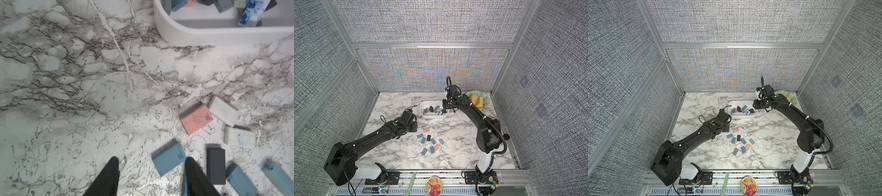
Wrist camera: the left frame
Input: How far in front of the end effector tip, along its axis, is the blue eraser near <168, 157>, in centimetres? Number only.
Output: 6.3
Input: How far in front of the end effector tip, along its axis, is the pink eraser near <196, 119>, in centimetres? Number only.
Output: 9.3
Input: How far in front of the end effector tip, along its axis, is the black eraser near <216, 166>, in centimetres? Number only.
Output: 6.2
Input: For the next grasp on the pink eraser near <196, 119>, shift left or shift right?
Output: right
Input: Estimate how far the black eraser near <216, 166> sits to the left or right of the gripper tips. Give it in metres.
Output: right 0.094
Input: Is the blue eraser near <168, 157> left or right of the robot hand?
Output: right
